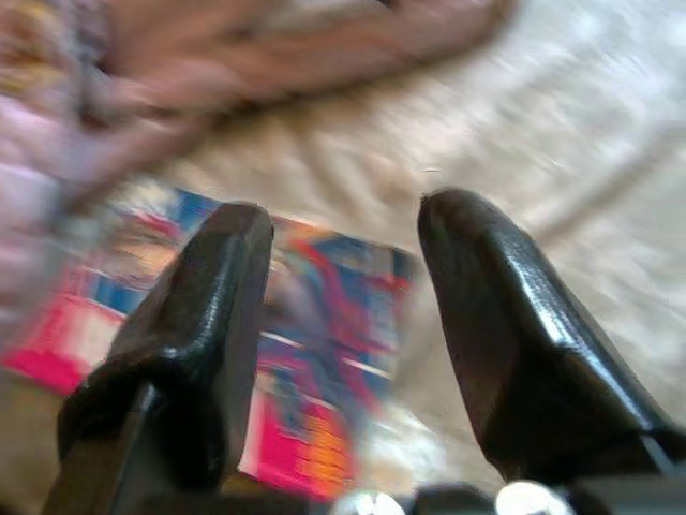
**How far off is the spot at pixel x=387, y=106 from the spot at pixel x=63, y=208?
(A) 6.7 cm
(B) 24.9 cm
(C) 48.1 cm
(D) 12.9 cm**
(B) 24.9 cm

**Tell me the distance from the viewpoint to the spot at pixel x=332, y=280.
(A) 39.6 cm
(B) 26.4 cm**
(B) 26.4 cm

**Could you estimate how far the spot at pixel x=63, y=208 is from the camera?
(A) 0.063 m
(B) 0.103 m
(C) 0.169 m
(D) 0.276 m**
(D) 0.276 m

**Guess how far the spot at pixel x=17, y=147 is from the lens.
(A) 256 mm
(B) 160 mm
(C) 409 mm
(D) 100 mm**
(A) 256 mm

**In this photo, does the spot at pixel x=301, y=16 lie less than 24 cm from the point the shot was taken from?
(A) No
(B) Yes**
(A) No

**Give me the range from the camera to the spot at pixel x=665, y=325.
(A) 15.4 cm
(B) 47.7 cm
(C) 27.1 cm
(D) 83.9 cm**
(C) 27.1 cm

